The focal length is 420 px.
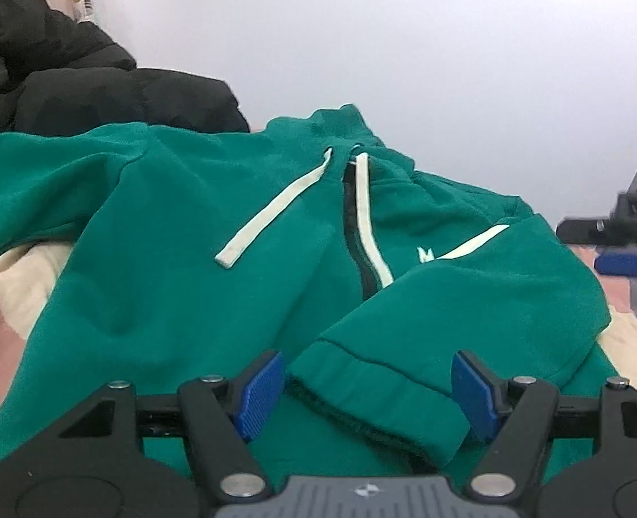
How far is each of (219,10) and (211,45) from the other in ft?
0.472

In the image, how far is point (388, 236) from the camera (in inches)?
19.05

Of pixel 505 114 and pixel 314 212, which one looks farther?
pixel 505 114

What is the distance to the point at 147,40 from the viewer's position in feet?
4.798

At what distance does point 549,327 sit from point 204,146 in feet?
1.289

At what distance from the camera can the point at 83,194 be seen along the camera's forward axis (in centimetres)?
27.4

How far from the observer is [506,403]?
0.313 ft

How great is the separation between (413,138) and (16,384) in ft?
5.226

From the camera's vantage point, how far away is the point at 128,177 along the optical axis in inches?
10.92

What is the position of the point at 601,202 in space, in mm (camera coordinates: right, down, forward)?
(1266, -265, 1605)

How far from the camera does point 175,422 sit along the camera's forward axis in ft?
0.315

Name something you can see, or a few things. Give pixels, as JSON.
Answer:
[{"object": "black puffer jacket", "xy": [29, 73]}]

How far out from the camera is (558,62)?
53.62 inches

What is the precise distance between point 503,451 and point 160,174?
309 millimetres

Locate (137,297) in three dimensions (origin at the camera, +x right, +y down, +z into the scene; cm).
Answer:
(-11.8, 2.4, 25.7)

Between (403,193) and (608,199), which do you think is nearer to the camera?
(403,193)

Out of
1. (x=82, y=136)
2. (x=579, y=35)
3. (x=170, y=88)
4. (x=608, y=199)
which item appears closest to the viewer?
(x=82, y=136)

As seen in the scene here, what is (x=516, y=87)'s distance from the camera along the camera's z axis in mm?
1437
